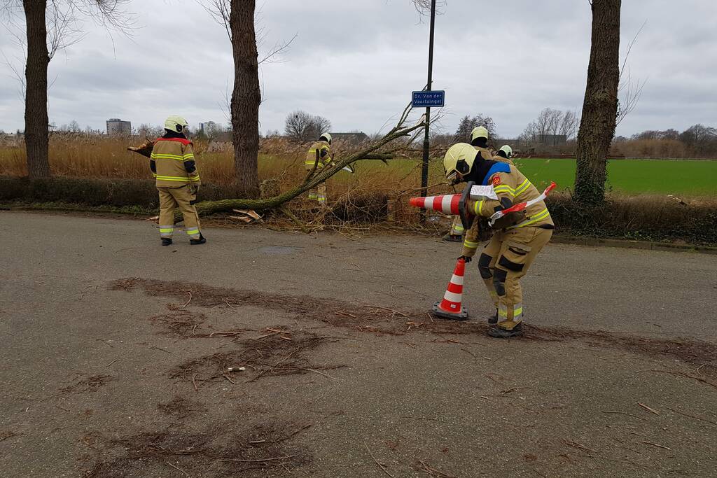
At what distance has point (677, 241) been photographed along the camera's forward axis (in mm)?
9219

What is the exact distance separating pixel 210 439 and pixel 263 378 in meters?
0.76

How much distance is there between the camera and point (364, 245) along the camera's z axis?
8789 mm

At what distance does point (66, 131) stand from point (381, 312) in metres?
16.6

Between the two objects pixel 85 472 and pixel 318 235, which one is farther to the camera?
pixel 318 235

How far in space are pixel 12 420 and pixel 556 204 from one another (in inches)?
378

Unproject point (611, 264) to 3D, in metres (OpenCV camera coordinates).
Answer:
(4.13, 0.42, 7.69)

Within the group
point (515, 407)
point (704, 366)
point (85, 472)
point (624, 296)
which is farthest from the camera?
point (624, 296)

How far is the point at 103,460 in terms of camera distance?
102 inches

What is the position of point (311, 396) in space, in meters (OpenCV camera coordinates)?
(-0.33, 1.10, 3.29)

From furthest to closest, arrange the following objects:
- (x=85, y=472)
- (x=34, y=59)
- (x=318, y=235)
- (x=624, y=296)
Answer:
1. (x=34, y=59)
2. (x=318, y=235)
3. (x=624, y=296)
4. (x=85, y=472)

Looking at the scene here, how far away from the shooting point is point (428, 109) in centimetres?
1027

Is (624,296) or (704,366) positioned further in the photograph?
(624,296)

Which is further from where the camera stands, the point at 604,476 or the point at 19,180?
the point at 19,180

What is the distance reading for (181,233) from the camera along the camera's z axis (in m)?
9.38

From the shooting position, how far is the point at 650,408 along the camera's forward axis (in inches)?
128

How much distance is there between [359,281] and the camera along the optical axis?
20.6 ft

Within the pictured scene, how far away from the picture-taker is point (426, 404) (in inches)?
127

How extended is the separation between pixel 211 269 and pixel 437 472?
196 inches

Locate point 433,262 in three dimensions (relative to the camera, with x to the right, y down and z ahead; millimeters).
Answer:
(1198, 382, 7578)

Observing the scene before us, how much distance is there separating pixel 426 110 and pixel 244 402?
841cm

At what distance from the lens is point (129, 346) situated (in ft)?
13.3

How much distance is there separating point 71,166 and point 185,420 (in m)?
14.1
